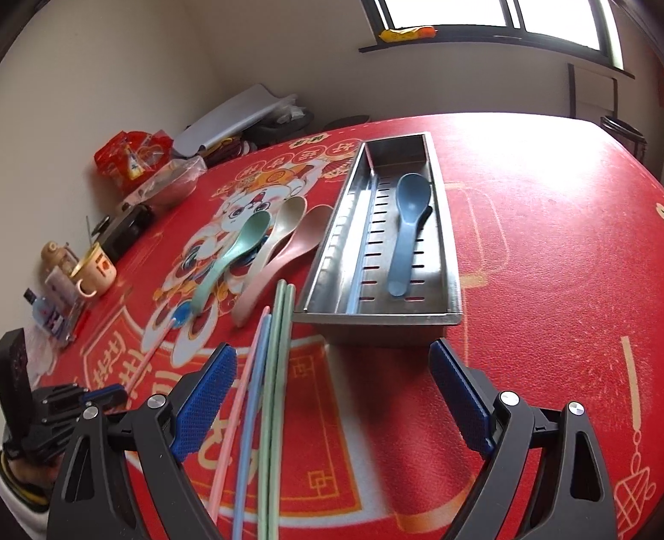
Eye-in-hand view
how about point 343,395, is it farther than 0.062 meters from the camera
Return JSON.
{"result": true}
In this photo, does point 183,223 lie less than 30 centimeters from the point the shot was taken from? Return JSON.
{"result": false}
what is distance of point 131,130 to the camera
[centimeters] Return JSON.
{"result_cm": 68.4}
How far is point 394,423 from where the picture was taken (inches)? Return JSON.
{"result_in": 5.1}
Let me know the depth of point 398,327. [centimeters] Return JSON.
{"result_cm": 13.3}
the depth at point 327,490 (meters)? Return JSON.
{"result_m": 0.111}
